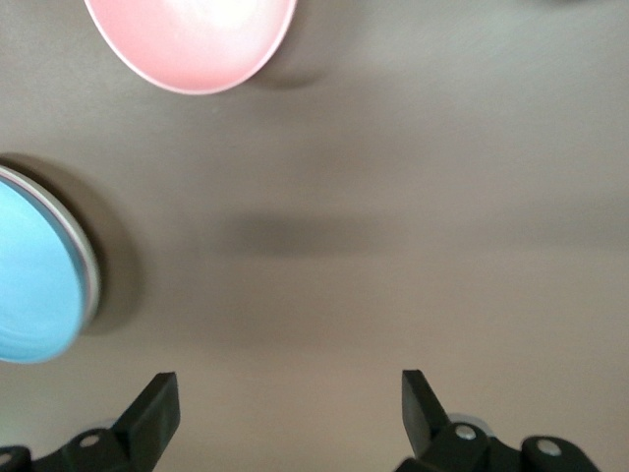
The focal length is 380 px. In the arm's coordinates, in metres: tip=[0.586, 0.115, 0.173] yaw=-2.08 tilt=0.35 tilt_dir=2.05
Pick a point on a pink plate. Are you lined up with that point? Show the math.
Pink plate: at (191, 46)
Where the gripper would land: (342, 226)
Error right in the image ≈ -0.112 m
Error up in the image ≈ 0.140 m
Image right, in the arm's axes = (cos(yaw), sin(yaw)) = (cos(-2.08), sin(-2.08)) = (-0.487, -0.873)
Image up, in the arm's axes = (-sin(yaw), cos(yaw)) = (0.873, -0.487)
Move = error right × image right + error up × image up = -0.112 × (-0.487, -0.873) + 0.140 × (0.873, -0.487) = (0.177, 0.030) m
New position = tip + move = (0.586, 0.115) + (0.177, 0.030) = (0.763, 0.145) m
Distance to move = √(0.177² + 0.030²) = 0.180 m
Lined up (within 0.02 m)? 0.180 ≥ 0.02, so no
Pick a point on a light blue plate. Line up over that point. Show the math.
Light blue plate: at (49, 269)
Where the gripper would land: (342, 226)
Error right in the image ≈ -0.279 m
Error up in the image ≈ -0.049 m
Image right, in the arm's axes = (cos(yaw), sin(yaw)) = (cos(-2.08), sin(-2.08)) = (-0.487, -0.873)
Image up, in the arm's axes = (-sin(yaw), cos(yaw)) = (0.873, -0.487)
Move = error right × image right + error up × image up = -0.279 × (-0.487, -0.873) + (-0.049) × (0.873, -0.487) = (0.093, 0.267) m
New position = tip + move = (0.586, 0.115) + (0.093, 0.267) = (0.679, 0.382) m
Distance to move = √(0.093² + 0.267²) = 0.283 m
Lined up before moving (within 0.02 m)? 0.283 ≥ 0.02, so no
